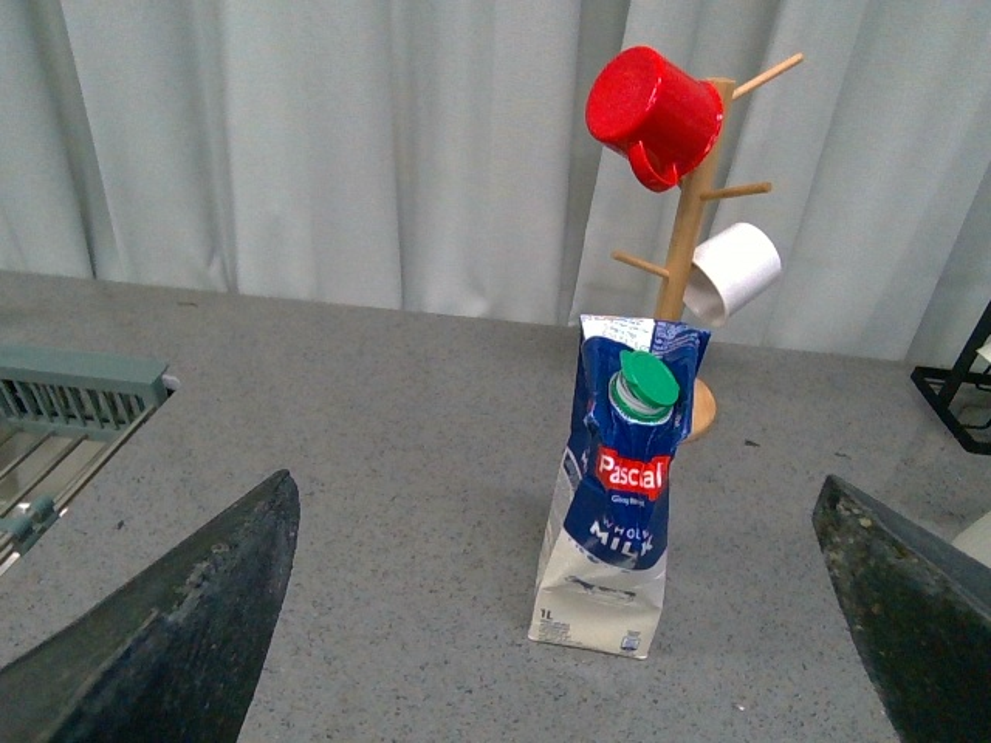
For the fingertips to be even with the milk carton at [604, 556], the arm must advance 14.1cm.
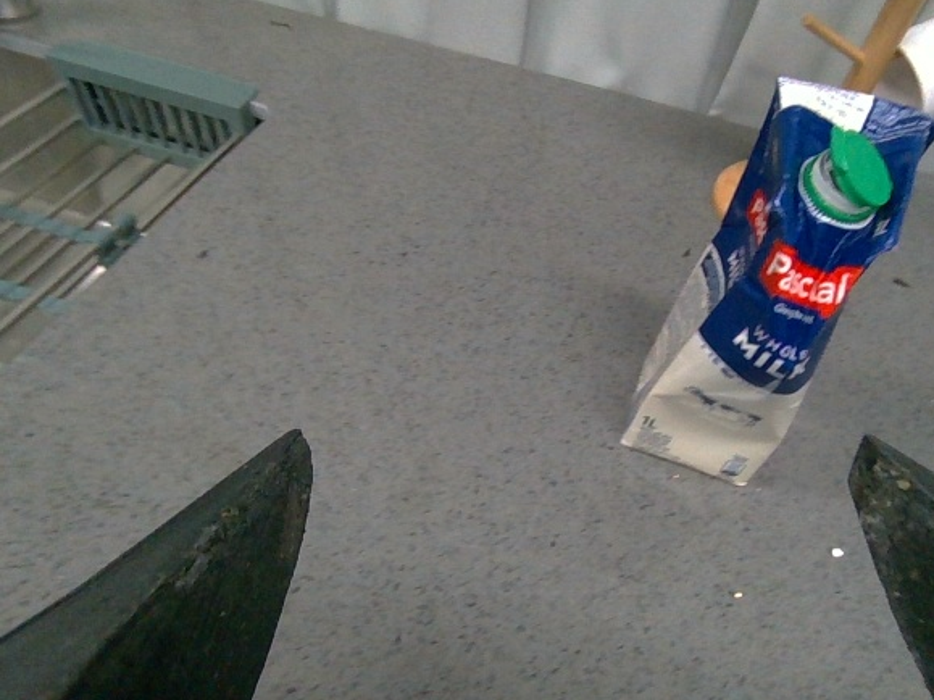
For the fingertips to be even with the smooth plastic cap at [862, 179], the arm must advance 15.0cm.
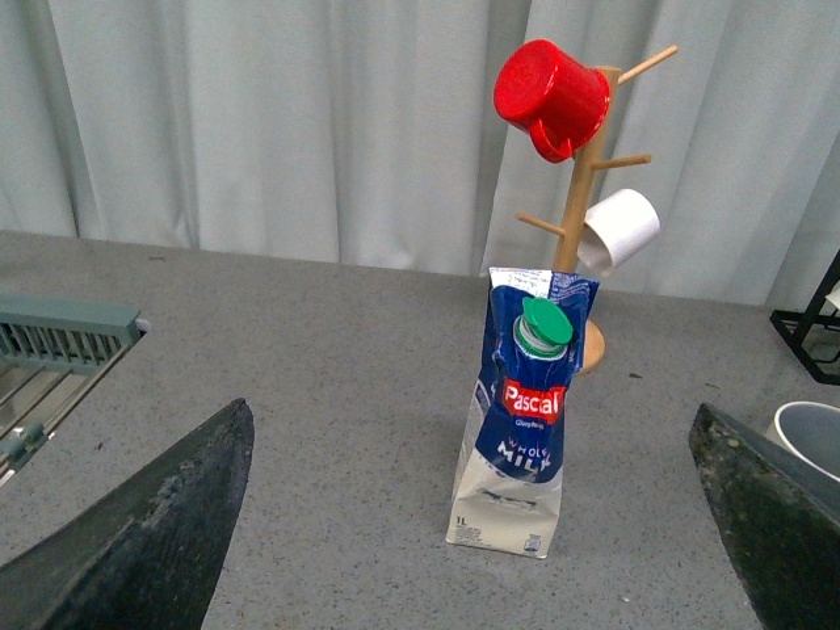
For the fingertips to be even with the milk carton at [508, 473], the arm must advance 14.2cm.
